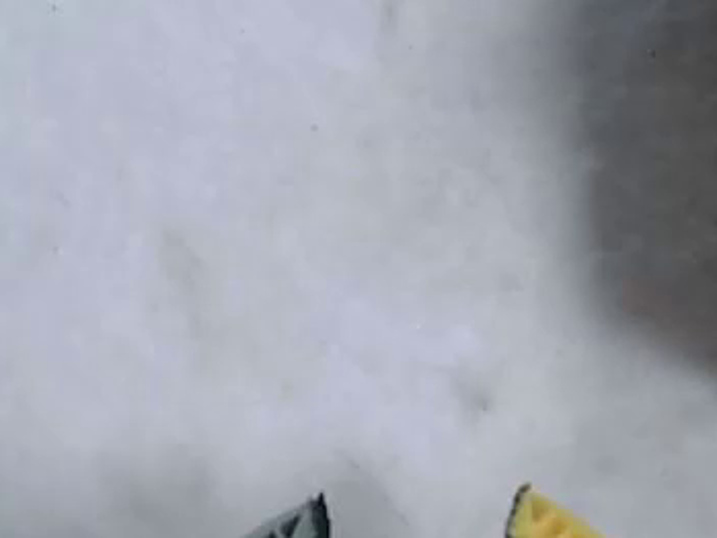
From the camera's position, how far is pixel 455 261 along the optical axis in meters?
0.189

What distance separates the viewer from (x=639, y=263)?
0.614ft

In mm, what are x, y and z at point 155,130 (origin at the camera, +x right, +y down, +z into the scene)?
(-44, -30, 205)

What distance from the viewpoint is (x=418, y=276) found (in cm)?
18.6

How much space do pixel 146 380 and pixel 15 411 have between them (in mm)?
27

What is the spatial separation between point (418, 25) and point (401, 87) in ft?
0.049

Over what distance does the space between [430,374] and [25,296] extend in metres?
0.086

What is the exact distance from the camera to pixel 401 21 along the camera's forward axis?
0.208m

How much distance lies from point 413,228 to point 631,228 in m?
0.044

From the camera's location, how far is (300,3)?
212mm

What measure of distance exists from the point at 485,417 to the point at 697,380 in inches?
1.62

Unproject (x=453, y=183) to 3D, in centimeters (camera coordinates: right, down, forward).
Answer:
(2.0, -1.8, 19.5)

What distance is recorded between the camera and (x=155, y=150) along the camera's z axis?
204 mm

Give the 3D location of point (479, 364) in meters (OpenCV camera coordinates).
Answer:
(0.024, 0.019, 0.183)

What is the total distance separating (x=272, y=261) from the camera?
19.3 centimetres

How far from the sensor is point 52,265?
197 millimetres

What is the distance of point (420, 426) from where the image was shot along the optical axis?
180 mm

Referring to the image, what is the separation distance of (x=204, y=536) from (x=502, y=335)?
0.229 ft
